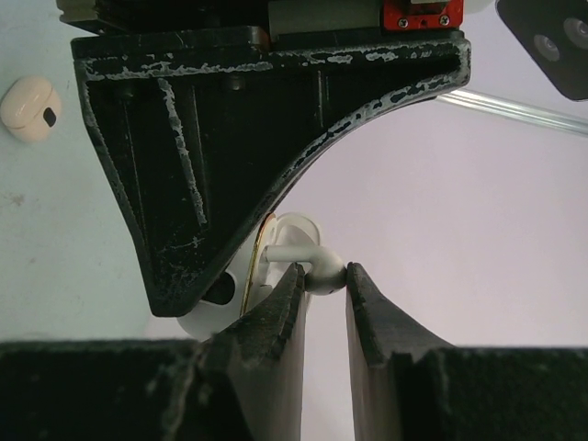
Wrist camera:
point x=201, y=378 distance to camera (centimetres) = 3.6
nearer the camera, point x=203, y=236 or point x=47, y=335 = point x=203, y=236
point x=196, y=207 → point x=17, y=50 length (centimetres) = 32.6
